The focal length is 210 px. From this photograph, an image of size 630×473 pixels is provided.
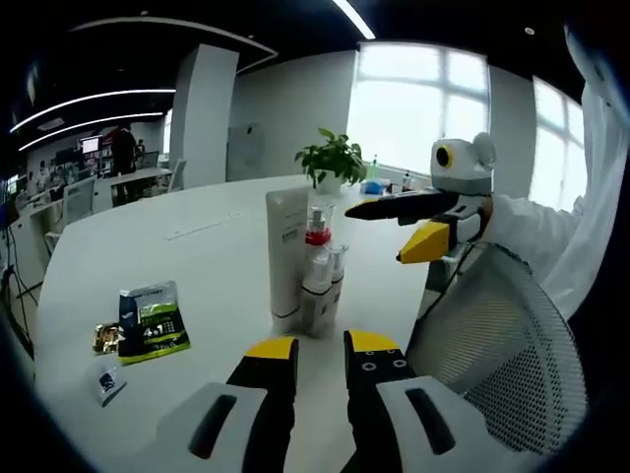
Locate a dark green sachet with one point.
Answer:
[153,320]

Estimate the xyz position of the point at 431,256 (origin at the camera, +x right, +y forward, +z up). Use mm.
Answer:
(81, 136, -15)

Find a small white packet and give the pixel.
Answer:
(108, 379)

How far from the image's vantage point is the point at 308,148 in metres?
1.125

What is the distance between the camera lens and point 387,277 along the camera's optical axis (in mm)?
417

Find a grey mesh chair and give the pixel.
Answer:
(502, 325)

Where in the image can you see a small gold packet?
(106,338)

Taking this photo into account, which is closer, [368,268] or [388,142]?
[368,268]

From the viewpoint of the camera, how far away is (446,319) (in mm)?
230

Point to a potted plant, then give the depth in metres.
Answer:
[333, 158], 1.022 metres

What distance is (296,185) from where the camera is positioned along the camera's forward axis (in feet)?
4.130

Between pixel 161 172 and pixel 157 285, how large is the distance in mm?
2330

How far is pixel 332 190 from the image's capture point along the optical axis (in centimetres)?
111.6

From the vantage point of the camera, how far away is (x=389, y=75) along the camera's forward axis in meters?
1.967

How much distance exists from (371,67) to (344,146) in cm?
207.8

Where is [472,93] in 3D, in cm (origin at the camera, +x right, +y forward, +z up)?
(179.9, 151.2, 169.2)

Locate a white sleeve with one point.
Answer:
(551, 232)

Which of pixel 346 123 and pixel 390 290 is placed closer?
pixel 390 290

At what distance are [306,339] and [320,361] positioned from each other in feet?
0.129

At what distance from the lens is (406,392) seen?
0.053m

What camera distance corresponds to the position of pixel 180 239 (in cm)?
45.8

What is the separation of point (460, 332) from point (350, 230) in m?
0.487
